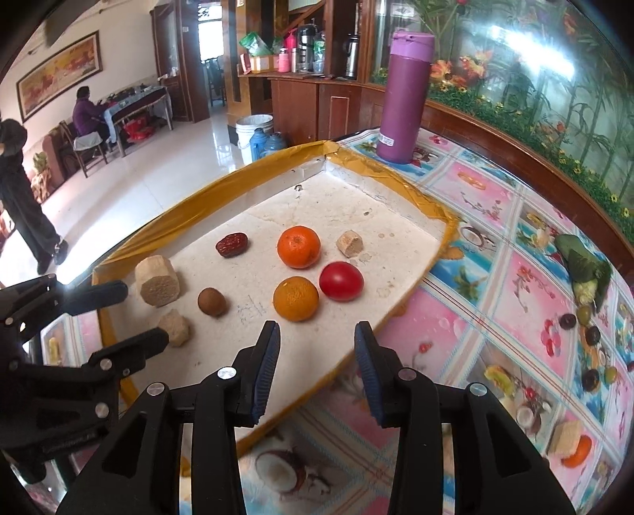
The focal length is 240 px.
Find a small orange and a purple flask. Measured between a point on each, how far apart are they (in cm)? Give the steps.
Small orange: at (298, 244), depth ≈ 19.2 cm
Purple flask: at (412, 75), depth ≈ 23.9 cm
Difference across the image ≈ 28.4 cm
Depth difference = 23.9 − 19.2 = 4.7 cm
Total distance = √(difference across the image² + depth difference²) = √(28.4² + 4.7²) = 28.8 cm
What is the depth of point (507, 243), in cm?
24.2
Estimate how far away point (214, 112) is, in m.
3.05
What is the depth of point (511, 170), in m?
0.78
